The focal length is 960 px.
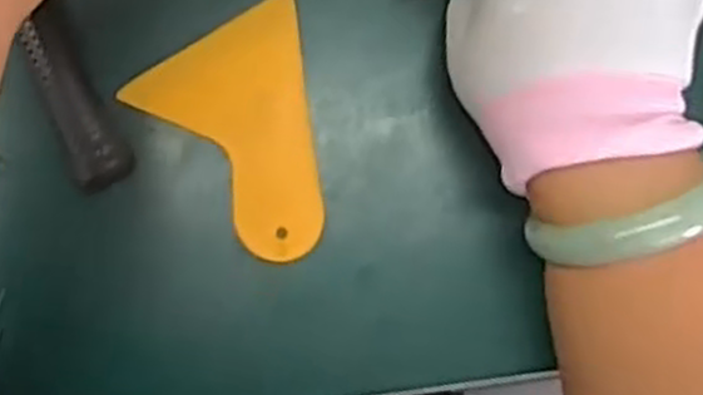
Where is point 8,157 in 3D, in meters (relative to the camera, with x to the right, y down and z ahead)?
(-0.150, -0.017, 0.405)

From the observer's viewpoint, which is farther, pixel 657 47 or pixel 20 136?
pixel 20 136

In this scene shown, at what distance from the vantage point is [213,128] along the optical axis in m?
0.407

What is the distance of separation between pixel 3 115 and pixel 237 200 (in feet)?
0.360

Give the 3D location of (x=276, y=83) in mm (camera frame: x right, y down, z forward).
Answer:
(-32, -49, 410)

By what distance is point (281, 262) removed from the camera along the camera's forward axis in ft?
1.338

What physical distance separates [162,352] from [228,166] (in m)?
0.083

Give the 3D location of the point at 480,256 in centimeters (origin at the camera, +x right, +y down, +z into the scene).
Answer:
(5.1, 2.3, 41.3)

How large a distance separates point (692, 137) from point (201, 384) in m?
0.209

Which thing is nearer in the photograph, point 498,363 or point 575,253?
point 575,253

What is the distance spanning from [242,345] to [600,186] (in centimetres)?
15.5

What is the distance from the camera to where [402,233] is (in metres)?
0.415

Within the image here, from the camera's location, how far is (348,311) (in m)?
0.413

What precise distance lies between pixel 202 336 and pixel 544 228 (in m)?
0.144

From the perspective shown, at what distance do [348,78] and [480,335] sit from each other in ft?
0.389

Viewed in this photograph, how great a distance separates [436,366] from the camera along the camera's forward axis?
41.3 centimetres

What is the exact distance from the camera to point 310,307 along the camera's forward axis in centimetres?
41.1

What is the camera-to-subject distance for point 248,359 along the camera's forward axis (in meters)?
0.406

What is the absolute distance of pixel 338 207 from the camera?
413 mm

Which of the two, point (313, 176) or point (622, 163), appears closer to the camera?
point (622, 163)

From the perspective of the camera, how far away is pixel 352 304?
1.356ft
